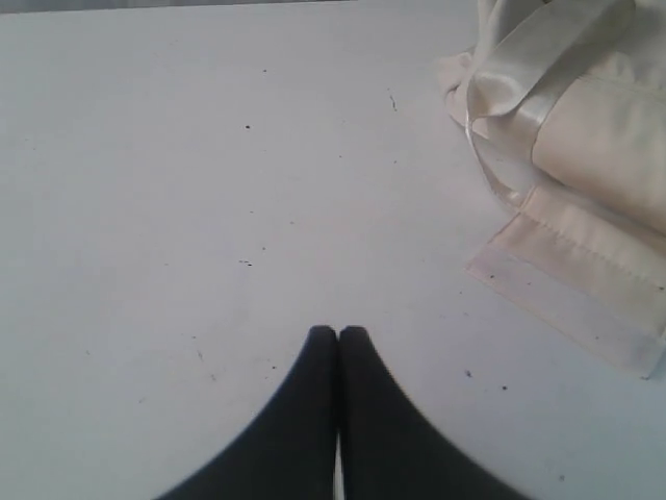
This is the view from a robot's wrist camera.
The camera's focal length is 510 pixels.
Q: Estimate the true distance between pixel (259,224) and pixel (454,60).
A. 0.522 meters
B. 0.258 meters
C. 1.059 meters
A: B. 0.258 meters
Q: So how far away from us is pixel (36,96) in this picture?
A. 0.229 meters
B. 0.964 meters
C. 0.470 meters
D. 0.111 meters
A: C. 0.470 meters
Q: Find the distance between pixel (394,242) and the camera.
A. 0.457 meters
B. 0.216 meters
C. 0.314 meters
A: C. 0.314 meters
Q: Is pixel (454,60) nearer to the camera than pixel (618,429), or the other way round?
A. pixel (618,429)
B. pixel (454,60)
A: A. pixel (618,429)
